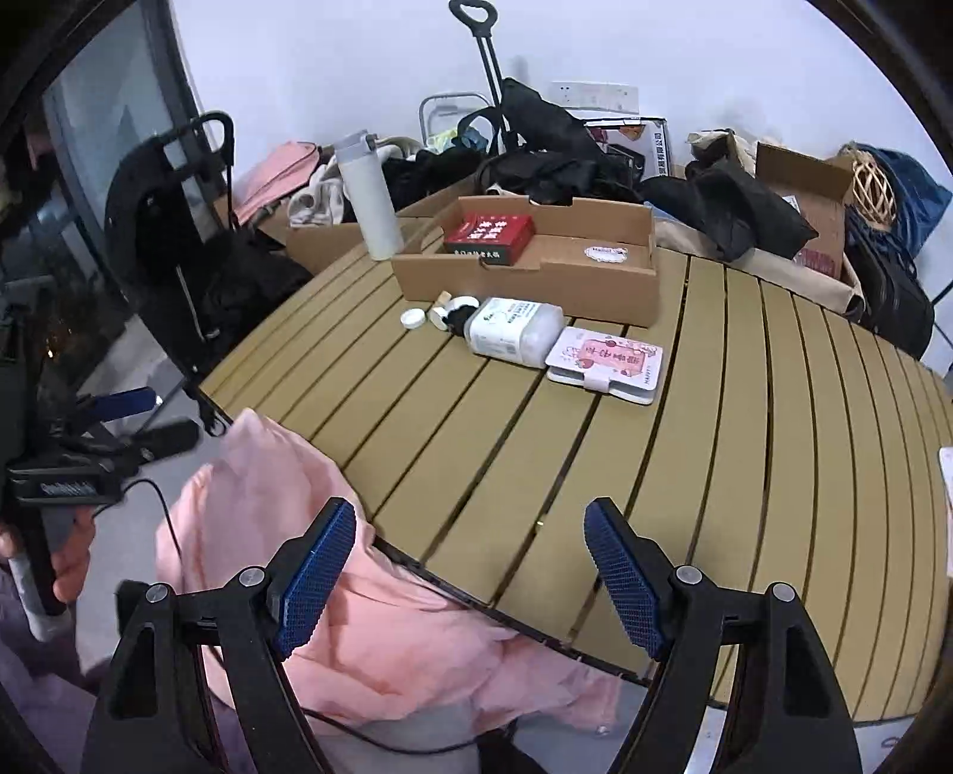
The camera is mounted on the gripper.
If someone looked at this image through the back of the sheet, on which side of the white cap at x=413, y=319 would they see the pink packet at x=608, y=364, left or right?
left
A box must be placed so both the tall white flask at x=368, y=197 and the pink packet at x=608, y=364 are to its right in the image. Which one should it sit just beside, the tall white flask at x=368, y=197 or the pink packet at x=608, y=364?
the tall white flask
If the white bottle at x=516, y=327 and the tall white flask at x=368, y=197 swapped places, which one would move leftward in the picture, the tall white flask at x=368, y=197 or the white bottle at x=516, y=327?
the white bottle
